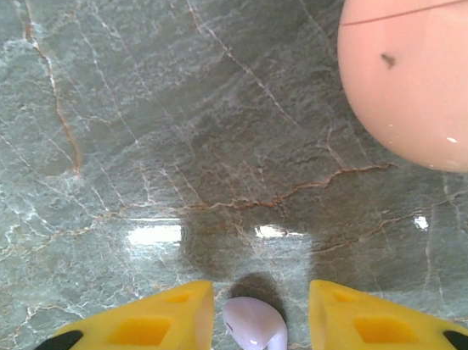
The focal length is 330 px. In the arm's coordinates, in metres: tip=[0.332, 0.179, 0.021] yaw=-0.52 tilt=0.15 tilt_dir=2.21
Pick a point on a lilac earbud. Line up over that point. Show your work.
Lilac earbud: at (255, 328)
Going straight down, the gripper lands at: (263, 281)
Gap right in the image ≈ -0.001 m
Gap up in the image ≈ -0.010 m
Image right, in the arm's axes = (cos(yaw), sin(yaw)) = (cos(-0.52), sin(-0.52)) = (0.868, -0.497)
Image up, in the arm's axes = (-sin(yaw), cos(yaw)) = (0.497, 0.868)
Move = gap right × image right + gap up × image up = -0.001 × (0.868, -0.497) + (-0.010) × (0.497, 0.868) = (-0.006, -0.008) m
Goal = tip + move = (0.332, 0.179) + (-0.006, -0.008) = (0.326, 0.171) m
Distance to move = √((-0.006)² + (-0.008)²) = 0.010 m
Lined up to begin with (within 0.02 m)? 0.010 < 0.02, so yes
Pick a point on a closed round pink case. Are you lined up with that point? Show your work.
Closed round pink case: at (443, 63)
Going straight down, the gripper lands at: (263, 281)
Gap right in the image ≈ 0.031 m
Gap up in the image ≈ 0.065 m
Image right, in the arm's axes = (cos(yaw), sin(yaw)) = (cos(-0.52), sin(-0.52)) = (0.868, -0.497)
Image up, in the arm's axes = (-sin(yaw), cos(yaw)) = (0.497, 0.868)
Move = gap right × image right + gap up × image up = 0.031 × (0.868, -0.497) + 0.065 × (0.497, 0.868) = (0.059, 0.041) m
Goal = tip + move = (0.332, 0.179) + (0.059, 0.041) = (0.391, 0.220) m
Distance to move = √(0.059² + 0.041²) = 0.072 m
Lined up (within 0.02 m)? 0.072 ≥ 0.02, so no
